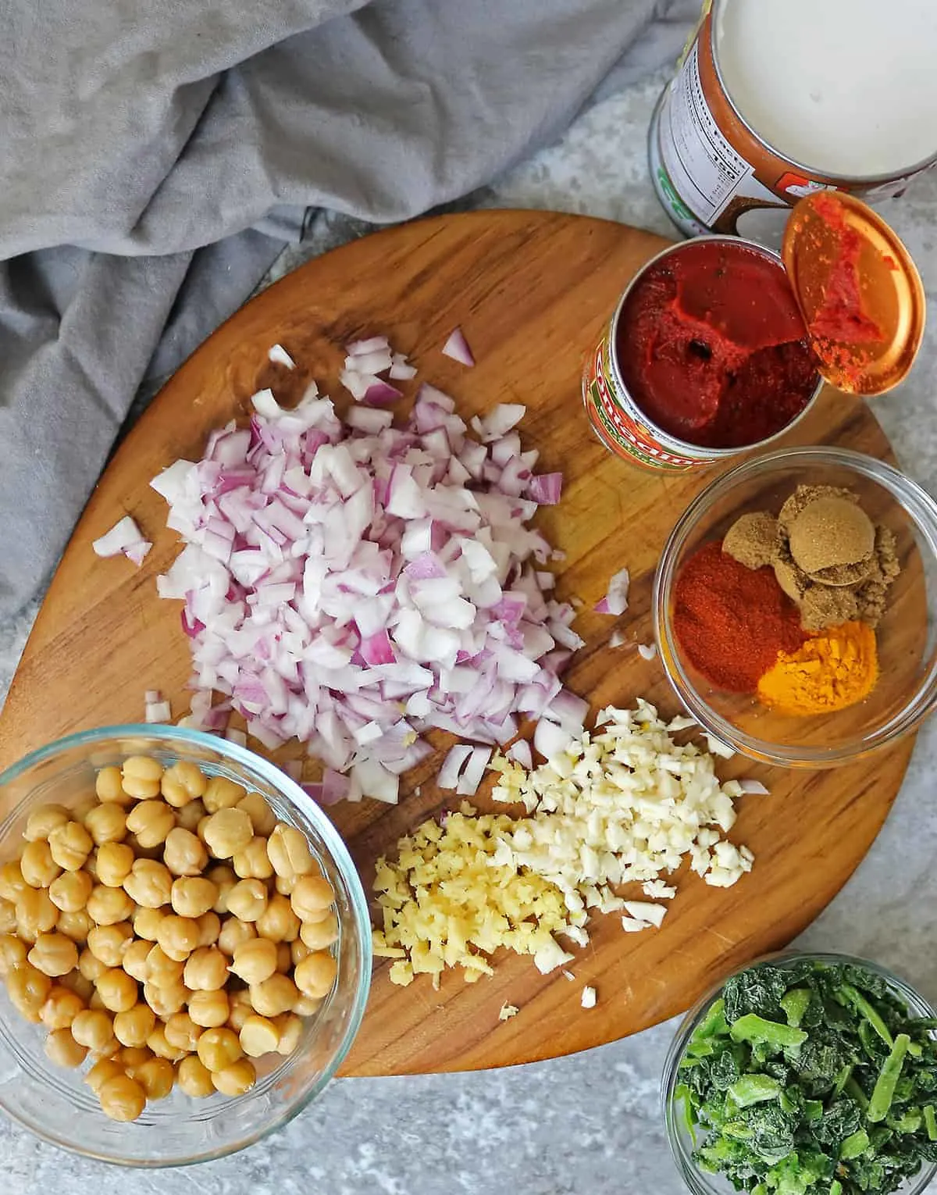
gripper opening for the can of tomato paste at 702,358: 54 mm.
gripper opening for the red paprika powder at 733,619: 38 mm.
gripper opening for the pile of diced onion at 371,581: 116 mm.
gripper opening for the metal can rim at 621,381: 52 mm.
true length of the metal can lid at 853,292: 52 mm.
